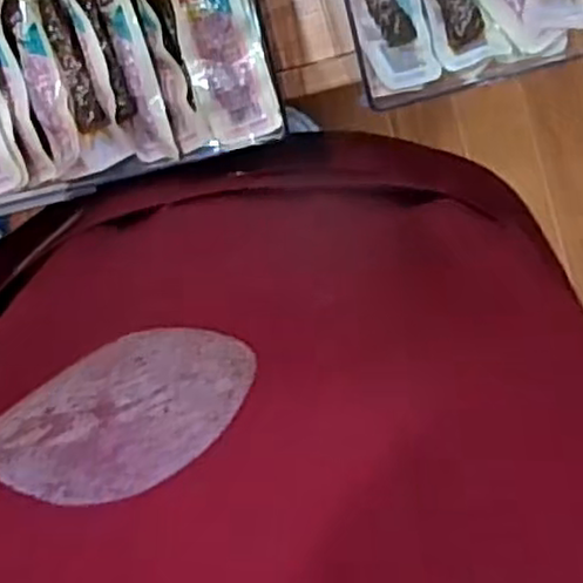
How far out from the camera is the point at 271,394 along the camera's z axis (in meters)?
0.211

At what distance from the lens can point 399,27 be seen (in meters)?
0.416

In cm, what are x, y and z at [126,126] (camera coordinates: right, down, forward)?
(-9.7, -9.7, 46.2)

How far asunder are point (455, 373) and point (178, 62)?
0.936 ft

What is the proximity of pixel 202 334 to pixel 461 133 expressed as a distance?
1.044 metres

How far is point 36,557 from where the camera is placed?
0.621ft

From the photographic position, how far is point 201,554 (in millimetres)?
185

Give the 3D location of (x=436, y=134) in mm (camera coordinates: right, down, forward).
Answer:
(216, -240, 1221)

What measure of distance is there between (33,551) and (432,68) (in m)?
0.324

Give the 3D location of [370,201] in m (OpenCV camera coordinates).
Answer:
(0.037, -0.045, 0.392)

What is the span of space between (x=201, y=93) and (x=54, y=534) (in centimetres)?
29.5

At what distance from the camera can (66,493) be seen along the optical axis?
7.77 inches

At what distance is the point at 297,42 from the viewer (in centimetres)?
48.7

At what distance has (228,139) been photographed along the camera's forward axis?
447 mm

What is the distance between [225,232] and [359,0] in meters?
0.154

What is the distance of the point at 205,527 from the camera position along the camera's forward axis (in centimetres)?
18.8

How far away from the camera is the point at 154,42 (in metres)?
0.439

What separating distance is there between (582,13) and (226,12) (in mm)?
189
